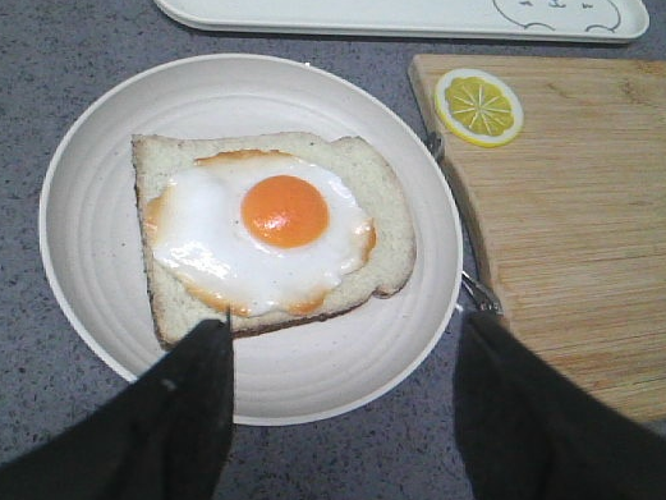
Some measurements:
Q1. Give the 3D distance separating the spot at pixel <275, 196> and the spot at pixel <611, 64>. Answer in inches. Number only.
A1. 11.1

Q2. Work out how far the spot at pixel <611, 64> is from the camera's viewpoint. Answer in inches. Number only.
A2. 17.1

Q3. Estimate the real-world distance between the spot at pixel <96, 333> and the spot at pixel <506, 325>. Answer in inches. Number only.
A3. 7.6

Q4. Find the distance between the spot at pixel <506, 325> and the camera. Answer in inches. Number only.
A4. 12.5

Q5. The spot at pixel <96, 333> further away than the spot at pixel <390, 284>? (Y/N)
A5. N

